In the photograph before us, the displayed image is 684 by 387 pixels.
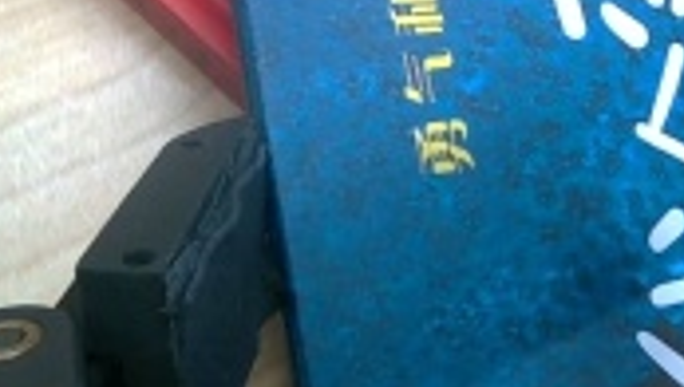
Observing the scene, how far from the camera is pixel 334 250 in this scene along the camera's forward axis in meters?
0.097

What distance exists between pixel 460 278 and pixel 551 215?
15 mm

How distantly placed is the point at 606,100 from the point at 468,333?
0.124 feet

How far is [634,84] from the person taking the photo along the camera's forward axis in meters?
0.115

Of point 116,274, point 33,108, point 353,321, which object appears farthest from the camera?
point 33,108

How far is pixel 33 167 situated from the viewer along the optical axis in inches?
4.78

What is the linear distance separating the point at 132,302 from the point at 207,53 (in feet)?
0.201

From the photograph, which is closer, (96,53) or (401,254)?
(401,254)

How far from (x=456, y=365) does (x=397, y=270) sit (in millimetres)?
13

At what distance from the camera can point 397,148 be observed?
0.333 feet

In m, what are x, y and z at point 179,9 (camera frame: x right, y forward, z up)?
(-0.022, 0.122, 0.026)

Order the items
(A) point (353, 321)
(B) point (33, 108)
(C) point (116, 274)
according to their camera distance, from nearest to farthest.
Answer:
(C) point (116, 274)
(A) point (353, 321)
(B) point (33, 108)

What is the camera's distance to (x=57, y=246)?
0.394ft

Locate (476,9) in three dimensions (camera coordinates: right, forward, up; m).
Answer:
(0.017, 0.109, 0.024)

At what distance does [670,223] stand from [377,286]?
41 mm

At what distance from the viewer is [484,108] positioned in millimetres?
105

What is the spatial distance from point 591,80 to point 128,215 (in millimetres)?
64

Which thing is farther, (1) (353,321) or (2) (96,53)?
(2) (96,53)

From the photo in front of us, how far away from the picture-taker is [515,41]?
110 mm

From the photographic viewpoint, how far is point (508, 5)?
0.364ft

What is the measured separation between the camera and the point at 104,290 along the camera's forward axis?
0.234ft

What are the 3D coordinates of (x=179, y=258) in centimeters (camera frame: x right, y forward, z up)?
(-1.3, 7.3, -0.5)

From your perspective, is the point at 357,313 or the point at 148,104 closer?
the point at 357,313
